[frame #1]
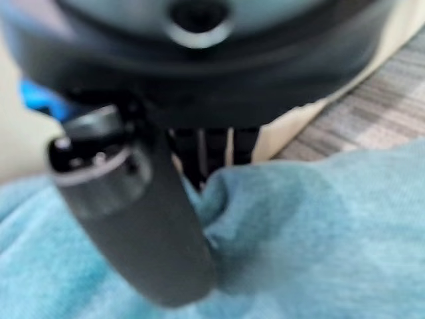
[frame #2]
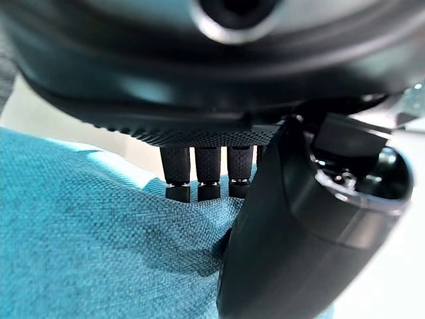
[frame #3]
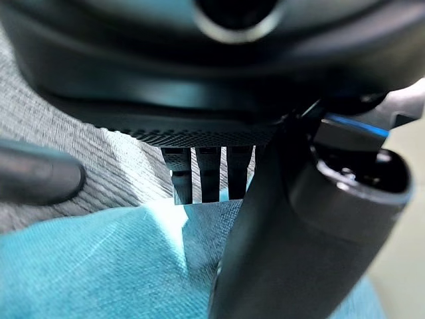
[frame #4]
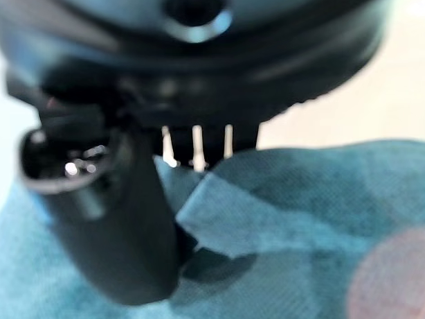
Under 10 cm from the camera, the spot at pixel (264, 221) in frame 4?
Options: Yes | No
Yes
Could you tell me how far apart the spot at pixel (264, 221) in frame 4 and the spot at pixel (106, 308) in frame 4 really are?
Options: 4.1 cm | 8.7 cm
8.7 cm
